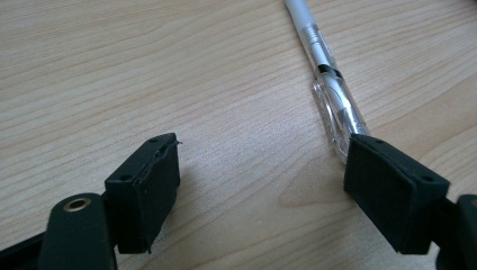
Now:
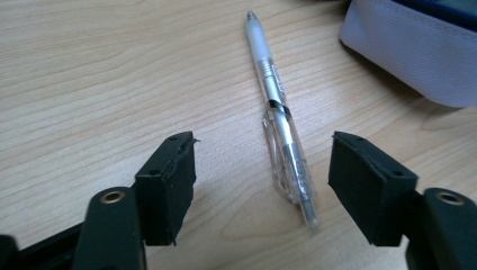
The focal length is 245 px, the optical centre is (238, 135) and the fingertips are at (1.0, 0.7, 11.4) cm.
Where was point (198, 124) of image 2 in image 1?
[245, 93]
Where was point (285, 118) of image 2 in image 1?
[337, 83]
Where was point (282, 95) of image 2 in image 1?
[333, 59]
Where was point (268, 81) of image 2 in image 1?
[315, 47]
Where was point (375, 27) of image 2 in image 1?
out of view
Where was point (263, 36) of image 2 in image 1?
[305, 4]
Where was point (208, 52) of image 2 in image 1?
[248, 23]
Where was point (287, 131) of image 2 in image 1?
[342, 95]
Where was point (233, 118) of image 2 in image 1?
[279, 87]
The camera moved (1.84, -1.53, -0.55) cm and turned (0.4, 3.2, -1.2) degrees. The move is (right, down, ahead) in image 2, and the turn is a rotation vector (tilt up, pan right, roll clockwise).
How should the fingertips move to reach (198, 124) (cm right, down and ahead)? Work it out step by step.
In image 1: (245, 93)
Lens distortion: small
With the camera's turn undone = (245, 93) rotated by (-0.4, -3.2, 1.2) degrees = (232, 95)
Disparity in x = 232 − 198 = 34 px
Pixels from centre = 232 − 238 = -6 px
Depth = (focal length × move right − pixels from centre × move ahead) ÷ disparity = (245 × 1.84 − (-6) × (-0.55)) ÷ 34 = (450.8 − 3.3) ÷ 34 = 447.5 ÷ 34 = 13.2 cm
Right of the camera = (x − centre x) × depth ÷ focal length = (198 − 238) × 13.2 ÷ 245 = -2.2 cm
Down from the camera = (y − centre y) × depth ÷ focal length = (124 − 135) × 13.2 ÷ 245 = -0.6 cm
From the fingertips = (right, down, depth) − fingertips = (-2.2, -0.6, 13.2) − (1.0, 0.7, 11.4) = (-3.2, -1.3, 1.8) cm
Is that point where the fingertips would close? no
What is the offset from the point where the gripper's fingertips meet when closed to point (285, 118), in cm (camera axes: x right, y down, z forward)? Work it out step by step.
In image 1: (337, 83)
Lens distortion: small
With the camera's turn undone = (337, 83) rotated by (-0.4, -3.2, 1.2) degrees = (322, 88)
Disparity in x = 322 − 285 = 37 px
Pixels from centre = 322 − 238 = 84 px
Depth = (focal length × move right − pixels from centre × move ahead) ÷ disparity = (245 × 1.84 − 84 × (-0.55)) ÷ 37 = (450.8 − (-46.2)) ÷ 37 = 497 ÷ 37 = 13.4 cm
Right of the camera = (x − centre x) × depth ÷ focal length = (285 − 238) × 13.4 ÷ 245 = 2.6 cm
Down from the camera = (y − centre y) × depth ÷ focal length = (118 − 135) × 13.4 ÷ 245 = -0.9 cm
From the fingertips = (right, down, depth) − fingertips = (2.6, -0.9, 13.4) − (1.0, 0.7, 11.4) = (1.6, -1.6, 2.0) cm
Is that point where the fingertips would close? no
